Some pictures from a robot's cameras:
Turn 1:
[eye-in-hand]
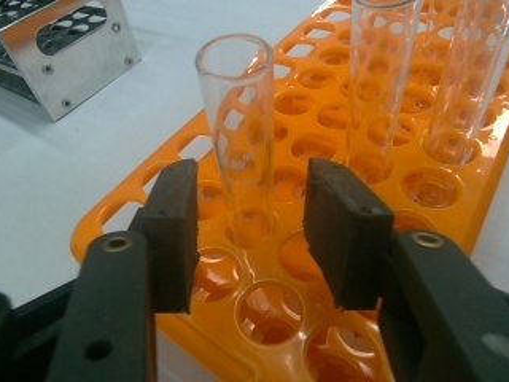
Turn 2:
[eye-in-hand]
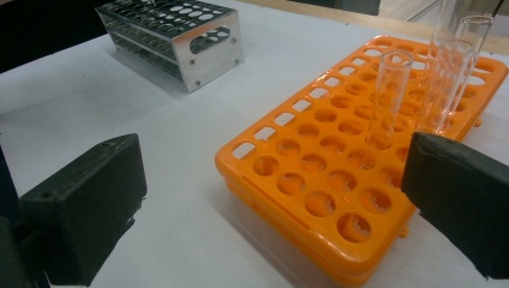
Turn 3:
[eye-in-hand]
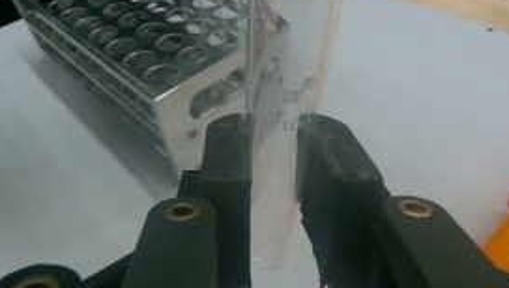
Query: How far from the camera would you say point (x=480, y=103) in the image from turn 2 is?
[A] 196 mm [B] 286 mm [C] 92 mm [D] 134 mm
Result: [A] 196 mm
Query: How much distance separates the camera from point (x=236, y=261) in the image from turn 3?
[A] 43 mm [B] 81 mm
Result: [B] 81 mm
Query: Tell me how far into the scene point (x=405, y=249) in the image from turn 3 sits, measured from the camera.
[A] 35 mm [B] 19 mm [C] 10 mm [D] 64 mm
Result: [D] 64 mm
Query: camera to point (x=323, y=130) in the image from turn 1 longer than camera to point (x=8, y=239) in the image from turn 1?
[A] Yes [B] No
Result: [B] No
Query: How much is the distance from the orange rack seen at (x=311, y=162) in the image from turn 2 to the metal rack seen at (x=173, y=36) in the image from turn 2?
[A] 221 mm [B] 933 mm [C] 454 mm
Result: [A] 221 mm
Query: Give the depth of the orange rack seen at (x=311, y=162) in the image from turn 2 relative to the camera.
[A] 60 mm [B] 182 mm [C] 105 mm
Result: [B] 182 mm
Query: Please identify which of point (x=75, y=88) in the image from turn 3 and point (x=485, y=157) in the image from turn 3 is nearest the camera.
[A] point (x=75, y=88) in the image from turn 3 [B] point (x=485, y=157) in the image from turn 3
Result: [B] point (x=485, y=157) in the image from turn 3
